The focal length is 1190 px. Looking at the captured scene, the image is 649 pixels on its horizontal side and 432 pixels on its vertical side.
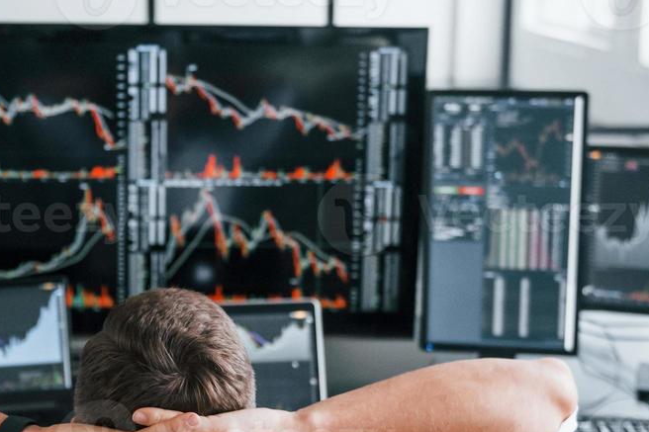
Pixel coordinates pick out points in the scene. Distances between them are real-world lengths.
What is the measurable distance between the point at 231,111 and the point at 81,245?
34 cm

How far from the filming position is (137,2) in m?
4.33

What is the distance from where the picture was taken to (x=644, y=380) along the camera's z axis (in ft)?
6.79

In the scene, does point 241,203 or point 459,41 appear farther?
point 459,41

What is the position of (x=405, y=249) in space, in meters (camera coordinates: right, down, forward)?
(0.13, 0.06, 2.06)

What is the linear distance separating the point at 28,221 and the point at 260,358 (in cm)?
50

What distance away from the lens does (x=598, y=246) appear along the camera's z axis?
205cm

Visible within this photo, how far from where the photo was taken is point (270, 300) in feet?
6.69

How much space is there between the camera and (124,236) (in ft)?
6.62

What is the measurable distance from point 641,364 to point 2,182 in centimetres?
114

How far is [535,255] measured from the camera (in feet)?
6.63

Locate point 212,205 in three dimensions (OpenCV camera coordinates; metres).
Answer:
(-0.19, -0.02, 2.02)

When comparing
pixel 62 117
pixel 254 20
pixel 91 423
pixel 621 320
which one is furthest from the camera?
pixel 254 20

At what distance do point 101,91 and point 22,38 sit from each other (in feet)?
0.52

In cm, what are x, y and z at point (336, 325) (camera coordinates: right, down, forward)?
(2, 19, 209)

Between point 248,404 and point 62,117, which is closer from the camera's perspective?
point 248,404

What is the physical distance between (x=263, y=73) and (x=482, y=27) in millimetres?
2687

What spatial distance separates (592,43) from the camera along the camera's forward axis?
15.5 ft

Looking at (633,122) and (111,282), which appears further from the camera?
(633,122)

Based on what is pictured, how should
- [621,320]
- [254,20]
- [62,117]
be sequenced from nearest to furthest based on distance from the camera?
[62,117], [621,320], [254,20]

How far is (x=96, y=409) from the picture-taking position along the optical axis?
0.95 metres

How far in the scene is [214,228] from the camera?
6.65 feet

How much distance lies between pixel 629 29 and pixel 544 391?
3991 mm
